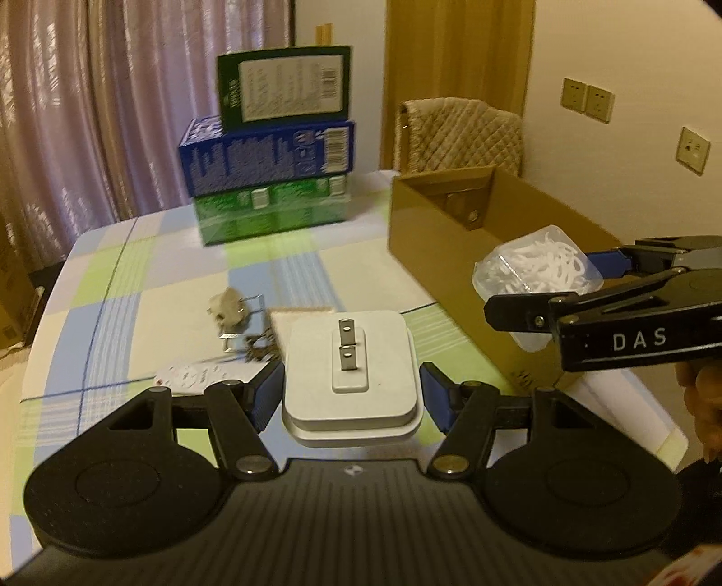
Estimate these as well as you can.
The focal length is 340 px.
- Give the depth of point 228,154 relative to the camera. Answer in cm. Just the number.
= 45
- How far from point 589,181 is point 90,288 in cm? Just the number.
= 117
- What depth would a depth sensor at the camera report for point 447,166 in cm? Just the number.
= 78
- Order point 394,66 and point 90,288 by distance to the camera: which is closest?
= point 90,288
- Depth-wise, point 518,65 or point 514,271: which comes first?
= point 514,271
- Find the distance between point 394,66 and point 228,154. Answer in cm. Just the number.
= 45
